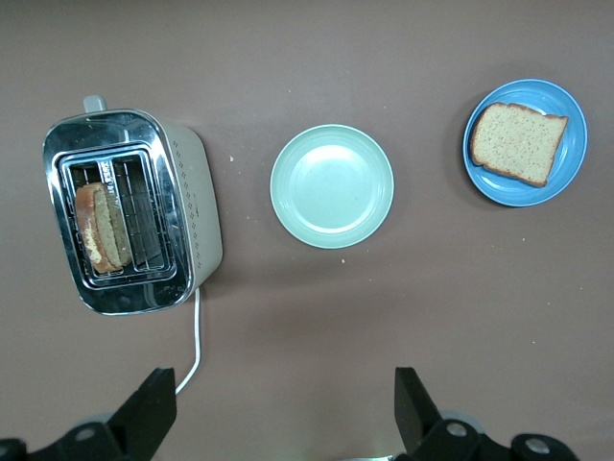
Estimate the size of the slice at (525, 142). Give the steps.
True size ≈ 13.5 cm
Edge pixels: (475, 126), (554, 152)
Size in pixels = √((554 - 475)² + (152 - 126)²) = 83 px
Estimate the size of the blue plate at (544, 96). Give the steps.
True size ≈ 20.1 cm
Edge pixels: (479, 188), (571, 96)
Size in pixels = √((571 - 479)² + (188 - 96)²) = 130 px
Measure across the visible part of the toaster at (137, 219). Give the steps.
True size ≈ 24.5 cm
Edge pixels: (113, 109), (158, 309)
Size in pixels = √((158 - 113)² + (309 - 109)²) = 205 px
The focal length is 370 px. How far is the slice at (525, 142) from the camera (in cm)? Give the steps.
Distance from the camera = focal length · true size / size in pixels = 370 · 13.5 / 83 = 60.2 cm
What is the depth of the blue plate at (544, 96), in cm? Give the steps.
Distance from the camera = focal length · true size / size in pixels = 370 · 20.1 / 130 = 57.2 cm
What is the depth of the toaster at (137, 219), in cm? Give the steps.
Distance from the camera = focal length · true size / size in pixels = 370 · 24.5 / 205 = 44.2 cm
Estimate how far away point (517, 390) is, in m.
0.685
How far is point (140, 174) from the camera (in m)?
0.503
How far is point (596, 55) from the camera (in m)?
0.588
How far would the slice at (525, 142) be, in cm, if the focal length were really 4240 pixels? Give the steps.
Distance from the camera = focal length · true size / size in pixels = 4240 · 13.5 / 83 = 689.6 cm
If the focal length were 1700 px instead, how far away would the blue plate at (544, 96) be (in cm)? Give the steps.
Distance from the camera = focal length · true size / size in pixels = 1700 · 20.1 / 130 = 262.8 cm
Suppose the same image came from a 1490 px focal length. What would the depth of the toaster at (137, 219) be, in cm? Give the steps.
Distance from the camera = focal length · true size / size in pixels = 1490 · 24.5 / 205 = 178.1 cm
